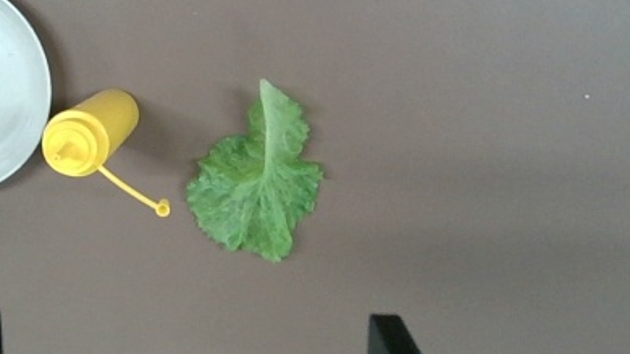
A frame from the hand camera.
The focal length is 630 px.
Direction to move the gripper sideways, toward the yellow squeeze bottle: left.
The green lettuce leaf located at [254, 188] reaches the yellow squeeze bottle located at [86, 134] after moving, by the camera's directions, 11.9 cm left, 5.5 cm up and 13.7 cm back.
